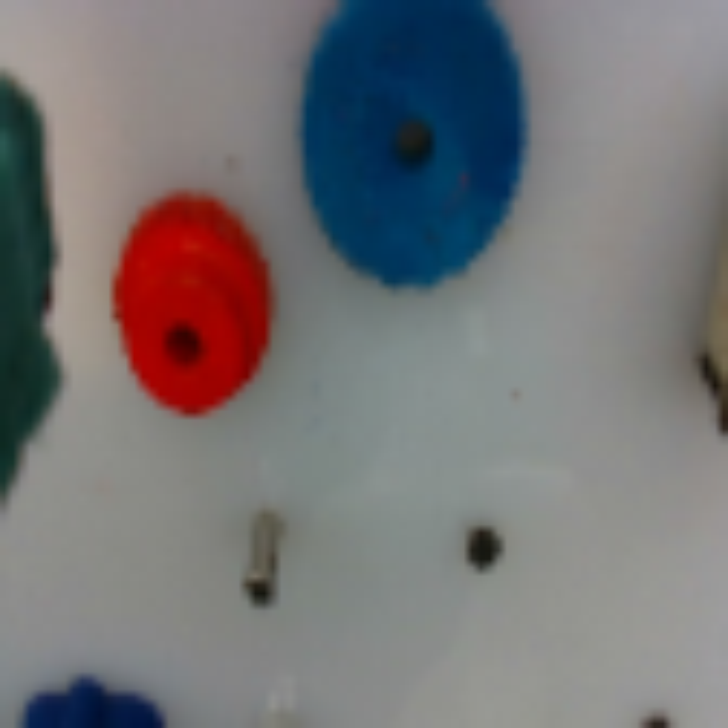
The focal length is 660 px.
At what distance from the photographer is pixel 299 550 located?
14.00 inches

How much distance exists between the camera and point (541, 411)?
12.46 inches

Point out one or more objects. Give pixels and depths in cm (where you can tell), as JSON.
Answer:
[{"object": "blue gear", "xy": [403, 134]}, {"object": "red gear", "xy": [195, 299], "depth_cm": 27.2}]

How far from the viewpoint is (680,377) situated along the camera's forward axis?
1.009 feet

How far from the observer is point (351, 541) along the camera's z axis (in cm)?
35.1

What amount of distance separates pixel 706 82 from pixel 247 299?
228 mm

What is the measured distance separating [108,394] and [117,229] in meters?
0.086

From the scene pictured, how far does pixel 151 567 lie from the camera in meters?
0.366

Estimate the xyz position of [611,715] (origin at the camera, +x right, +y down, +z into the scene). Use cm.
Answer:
(16.4, 23.7, 39.6)

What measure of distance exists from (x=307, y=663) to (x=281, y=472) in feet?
0.457

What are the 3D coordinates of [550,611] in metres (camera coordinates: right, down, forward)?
(0.106, 0.144, 0.359)

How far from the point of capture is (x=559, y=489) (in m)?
0.331

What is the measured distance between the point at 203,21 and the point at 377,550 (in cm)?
28.0

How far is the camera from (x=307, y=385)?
32.1 cm

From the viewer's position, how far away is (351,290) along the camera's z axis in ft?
0.990
